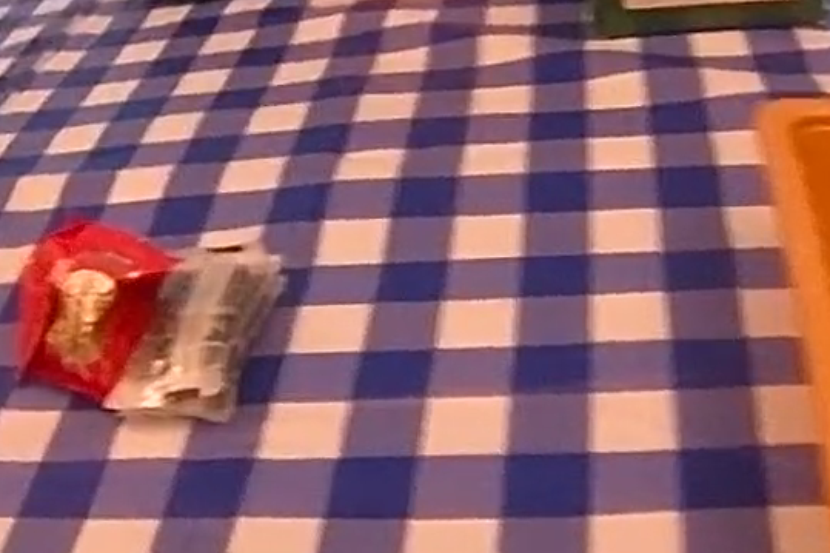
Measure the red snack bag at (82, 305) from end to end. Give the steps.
Real span ≈ 6.5 cm
Endpoints: (51, 384), (114, 228)
Span in the image = √((114 - 51)² + (384 - 228)²) = 168 px
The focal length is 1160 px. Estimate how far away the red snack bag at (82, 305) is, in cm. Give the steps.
Distance from the camera = focal length · real span / span in the image = 1160 · 6.5 / 168 = 44.9 cm
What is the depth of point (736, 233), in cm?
44.9
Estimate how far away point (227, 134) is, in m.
0.561
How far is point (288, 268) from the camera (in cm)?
47.1
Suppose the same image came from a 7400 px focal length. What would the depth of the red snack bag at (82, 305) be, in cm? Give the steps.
Distance from the camera = focal length · real span / span in the image = 7400 · 6.5 / 168 = 286.3 cm
